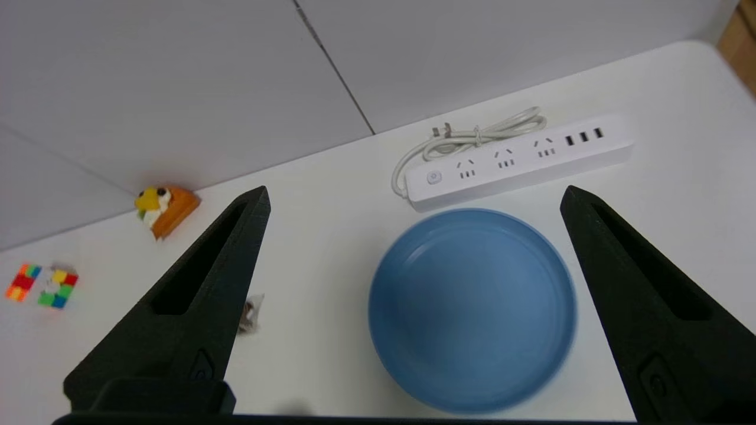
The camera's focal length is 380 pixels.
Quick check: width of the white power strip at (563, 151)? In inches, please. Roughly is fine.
About 2 inches

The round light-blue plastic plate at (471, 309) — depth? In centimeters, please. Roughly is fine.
About 39 centimeters

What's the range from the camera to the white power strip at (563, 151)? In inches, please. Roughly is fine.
About 16 inches

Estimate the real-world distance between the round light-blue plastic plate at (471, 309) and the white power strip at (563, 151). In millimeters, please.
About 192 millimeters

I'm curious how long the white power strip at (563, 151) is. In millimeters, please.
About 237 millimeters

